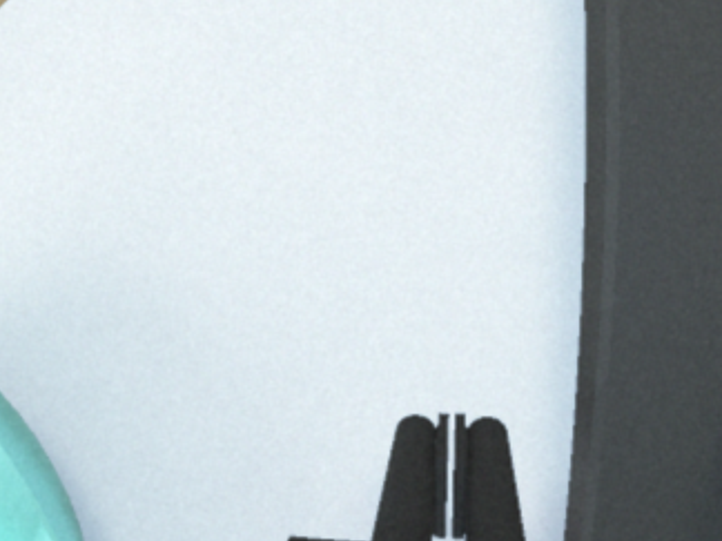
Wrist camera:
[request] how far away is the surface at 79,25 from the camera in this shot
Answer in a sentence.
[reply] The camera is separated from the surface at 79,25 by 154 mm.
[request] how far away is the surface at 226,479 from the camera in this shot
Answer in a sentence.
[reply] The camera is separated from the surface at 226,479 by 175 mm.
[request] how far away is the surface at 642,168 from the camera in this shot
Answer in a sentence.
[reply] The camera is separated from the surface at 642,168 by 133 mm.
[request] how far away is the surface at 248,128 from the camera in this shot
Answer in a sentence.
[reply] The camera is separated from the surface at 248,128 by 151 mm.
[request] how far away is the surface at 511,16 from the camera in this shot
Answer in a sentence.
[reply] The camera is separated from the surface at 511,16 by 134 mm.
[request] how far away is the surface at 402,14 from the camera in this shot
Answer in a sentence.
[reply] The camera is separated from the surface at 402,14 by 139 mm.
